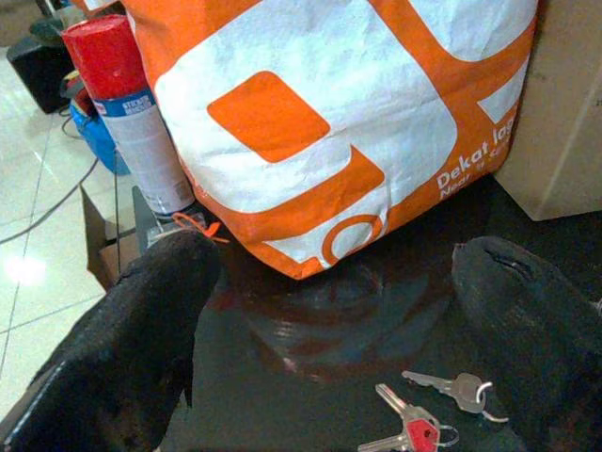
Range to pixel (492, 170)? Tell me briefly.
Pixel (492, 170) lies at roughly 36.6 centimetres from the camera.

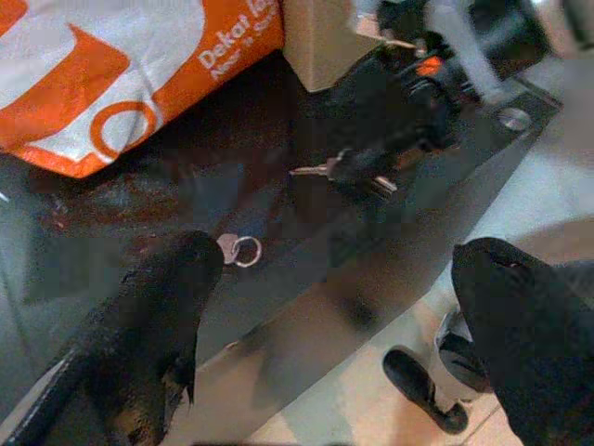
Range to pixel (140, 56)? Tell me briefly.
Pixel (140, 56) lies at roughly 28.0 centimetres from the camera.

